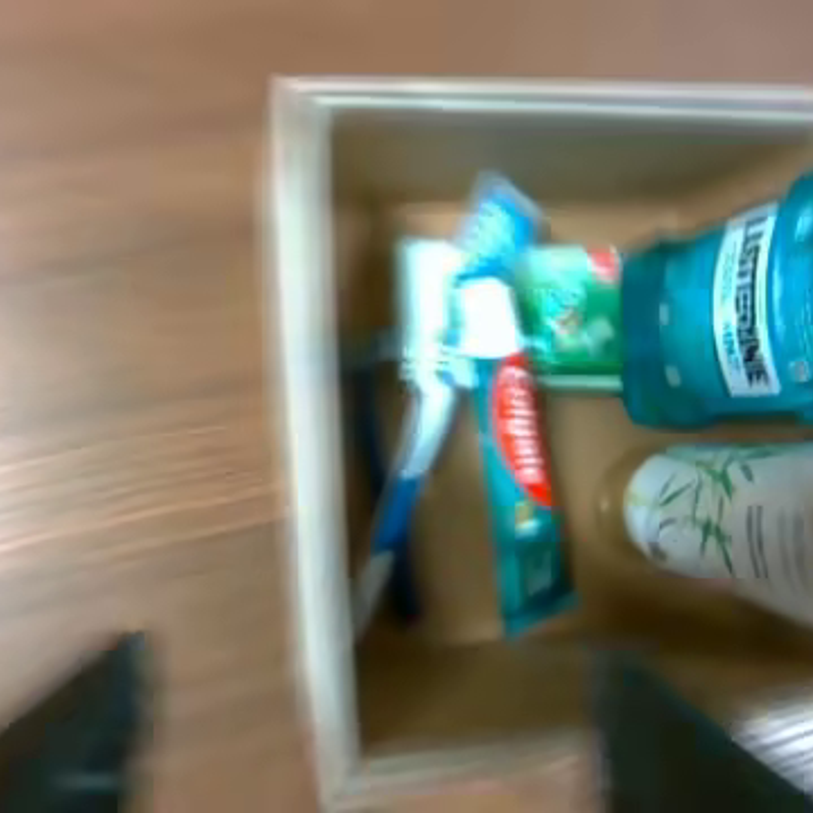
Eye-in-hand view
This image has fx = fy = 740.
<question>the green packet less than 500 mm from the end effector fingertips
Reply YES or NO.</question>
<answer>YES</answer>
<question>depth of the blue toothbrush
Report lengths in millimeters.</question>
<answer>292 mm</answer>
<question>the depth at the teal mouthwash bottle (millimeters)?</question>
<answer>218 mm</answer>
<question>Would the gripper still be short of the toothpaste tube after advancing 100 mm in the direction it points? Reply YES or NO.</question>
<answer>YES</answer>
<question>wrist cam: the teal mouthwash bottle above or below the jaws' center line, how far
Report lengths in millimeters.</question>
<answer>4 mm up</answer>
<question>Left/right offset of the toothpaste tube with respect to the end effector (millimeters)?</question>
<answer>56 mm right</answer>
